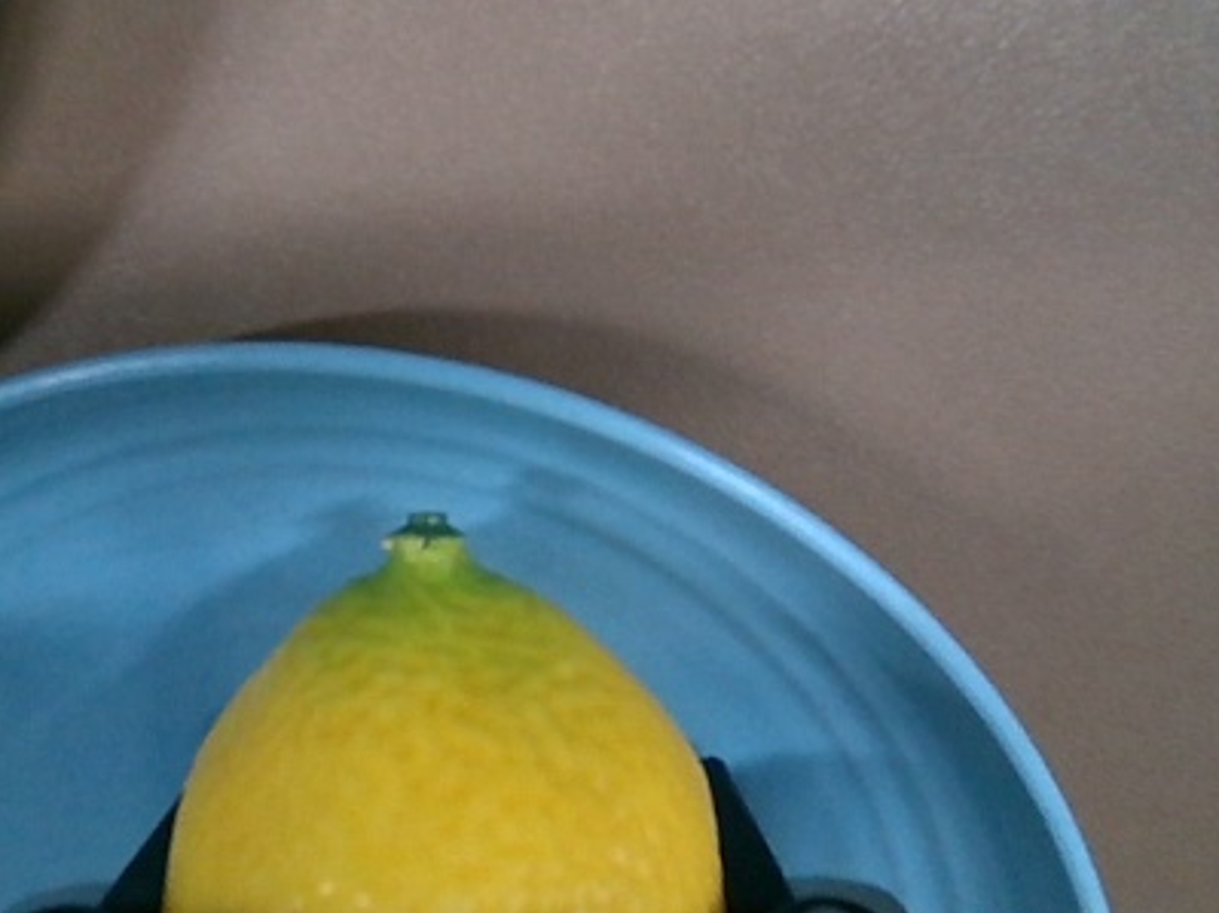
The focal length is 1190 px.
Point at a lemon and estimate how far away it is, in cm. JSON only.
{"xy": [447, 871], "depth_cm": 10.3}
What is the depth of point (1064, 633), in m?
0.152
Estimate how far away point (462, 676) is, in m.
0.115
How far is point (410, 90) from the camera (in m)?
0.142
